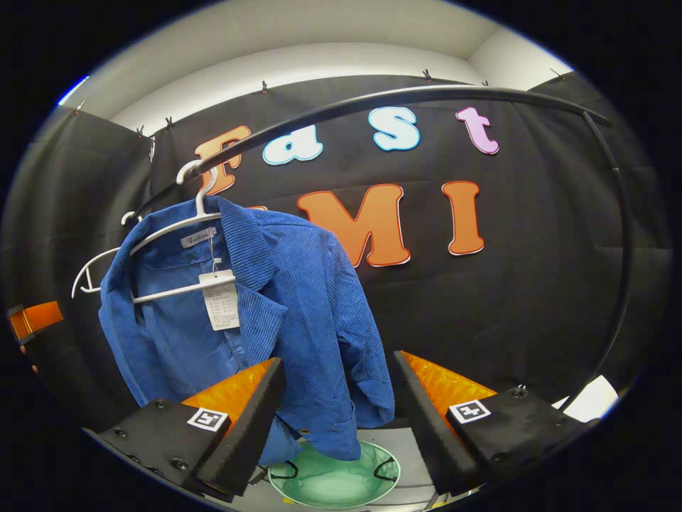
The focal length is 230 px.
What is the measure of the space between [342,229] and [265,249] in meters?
0.522

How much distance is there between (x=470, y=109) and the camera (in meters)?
0.711

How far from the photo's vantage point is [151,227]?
240 millimetres

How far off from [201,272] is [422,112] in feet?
3.263

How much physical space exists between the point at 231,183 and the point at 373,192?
0.542 m

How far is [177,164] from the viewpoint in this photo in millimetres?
776

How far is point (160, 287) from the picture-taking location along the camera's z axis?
26.0 cm

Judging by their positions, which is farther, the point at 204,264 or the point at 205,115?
the point at 205,115

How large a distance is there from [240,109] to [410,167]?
791 millimetres

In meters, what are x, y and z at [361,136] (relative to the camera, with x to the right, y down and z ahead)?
(0.084, -0.511, 0.753)

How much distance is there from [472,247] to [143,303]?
969 millimetres

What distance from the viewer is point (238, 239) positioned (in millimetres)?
266

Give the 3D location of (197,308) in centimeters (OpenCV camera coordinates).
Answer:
(-21.8, 9.0, 29.1)

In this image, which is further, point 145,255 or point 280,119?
point 280,119

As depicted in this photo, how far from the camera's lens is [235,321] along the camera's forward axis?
1.011 feet

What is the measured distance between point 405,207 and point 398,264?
23.6 centimetres

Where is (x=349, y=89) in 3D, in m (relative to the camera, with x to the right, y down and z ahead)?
(0.049, -0.811, 0.733)

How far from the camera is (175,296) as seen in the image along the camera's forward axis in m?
0.275

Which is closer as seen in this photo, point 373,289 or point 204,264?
point 204,264

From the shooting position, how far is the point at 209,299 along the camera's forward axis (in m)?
0.293

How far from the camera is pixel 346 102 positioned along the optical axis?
0.575 ft
